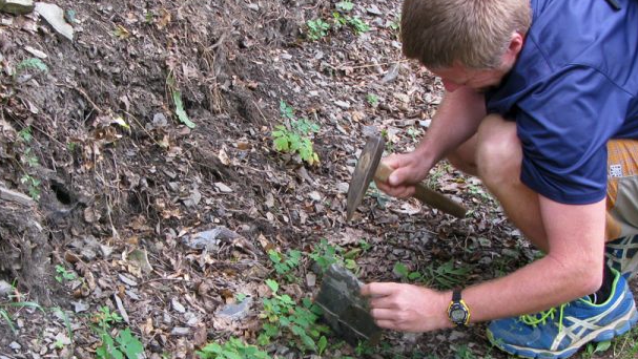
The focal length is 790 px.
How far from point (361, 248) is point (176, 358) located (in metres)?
1.19

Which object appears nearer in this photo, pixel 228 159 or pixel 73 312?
pixel 73 312

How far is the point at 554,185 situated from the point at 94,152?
2.08 metres

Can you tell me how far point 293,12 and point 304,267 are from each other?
203 centimetres

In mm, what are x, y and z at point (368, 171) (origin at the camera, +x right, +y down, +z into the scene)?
(227, -36, 3614)

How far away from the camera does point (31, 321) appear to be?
3.13 m

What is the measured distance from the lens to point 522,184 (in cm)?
312

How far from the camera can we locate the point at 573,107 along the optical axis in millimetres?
2783

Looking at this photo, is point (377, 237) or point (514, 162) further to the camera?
point (377, 237)

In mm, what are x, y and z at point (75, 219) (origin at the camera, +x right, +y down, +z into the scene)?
(-1100, 183, 3540)

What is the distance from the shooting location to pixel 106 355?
311cm

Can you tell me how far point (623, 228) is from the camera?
349 centimetres

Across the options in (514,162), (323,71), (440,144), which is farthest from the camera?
(323,71)

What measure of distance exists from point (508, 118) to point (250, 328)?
143 centimetres

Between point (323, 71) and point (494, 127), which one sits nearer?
point (494, 127)

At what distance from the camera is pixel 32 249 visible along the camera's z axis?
3.29 m

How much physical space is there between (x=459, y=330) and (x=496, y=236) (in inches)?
27.3

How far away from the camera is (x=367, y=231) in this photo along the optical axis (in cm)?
415

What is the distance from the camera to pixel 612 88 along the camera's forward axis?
9.44ft

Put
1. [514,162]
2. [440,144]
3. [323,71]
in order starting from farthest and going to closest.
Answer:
1. [323,71]
2. [440,144]
3. [514,162]

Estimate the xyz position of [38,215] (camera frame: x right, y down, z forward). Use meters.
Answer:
(-1.20, 0.16, 3.36)

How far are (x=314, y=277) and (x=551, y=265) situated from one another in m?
1.25

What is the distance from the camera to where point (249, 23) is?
190 inches
